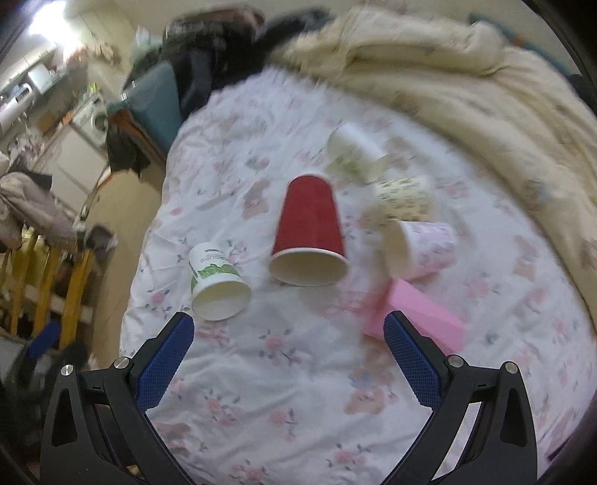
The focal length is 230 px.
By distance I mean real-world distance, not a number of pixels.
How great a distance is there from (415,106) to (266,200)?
1.074ft

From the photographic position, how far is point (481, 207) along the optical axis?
0.781ft

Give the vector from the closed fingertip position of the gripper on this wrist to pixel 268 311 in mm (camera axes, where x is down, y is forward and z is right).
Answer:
(40, 142, -26)

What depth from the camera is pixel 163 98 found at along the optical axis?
441mm

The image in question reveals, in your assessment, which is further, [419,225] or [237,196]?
[237,196]

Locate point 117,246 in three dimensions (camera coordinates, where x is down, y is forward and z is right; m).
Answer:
(-0.009, 1.202, -1.126)

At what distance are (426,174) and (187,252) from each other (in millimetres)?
383

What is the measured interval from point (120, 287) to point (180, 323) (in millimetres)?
1335

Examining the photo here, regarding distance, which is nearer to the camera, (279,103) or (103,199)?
(279,103)

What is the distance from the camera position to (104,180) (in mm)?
1768

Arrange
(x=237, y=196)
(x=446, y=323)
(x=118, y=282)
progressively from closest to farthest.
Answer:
(x=446, y=323) → (x=237, y=196) → (x=118, y=282)

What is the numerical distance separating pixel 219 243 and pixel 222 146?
0.25 metres

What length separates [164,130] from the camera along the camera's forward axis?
0.46m

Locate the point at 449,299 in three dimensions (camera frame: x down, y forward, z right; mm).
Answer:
(60, 215, 185)

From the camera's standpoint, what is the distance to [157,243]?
333 mm

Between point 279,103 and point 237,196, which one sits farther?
point 279,103

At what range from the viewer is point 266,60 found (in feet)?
2.15

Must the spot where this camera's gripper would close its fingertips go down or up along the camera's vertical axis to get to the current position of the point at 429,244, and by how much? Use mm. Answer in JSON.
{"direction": "up", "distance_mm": 40}

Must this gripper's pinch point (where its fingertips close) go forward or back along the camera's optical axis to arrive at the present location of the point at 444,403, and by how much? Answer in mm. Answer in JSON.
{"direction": "back", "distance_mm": 85}

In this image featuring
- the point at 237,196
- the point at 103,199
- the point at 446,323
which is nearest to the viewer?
the point at 446,323

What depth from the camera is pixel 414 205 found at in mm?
232

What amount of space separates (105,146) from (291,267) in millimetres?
916

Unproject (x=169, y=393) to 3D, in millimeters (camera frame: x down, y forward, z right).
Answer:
(193, 229, -158)

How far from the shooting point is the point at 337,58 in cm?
39.8

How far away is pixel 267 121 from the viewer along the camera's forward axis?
17.58 inches

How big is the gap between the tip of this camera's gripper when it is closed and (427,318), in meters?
0.13

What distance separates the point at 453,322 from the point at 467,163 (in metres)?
0.27
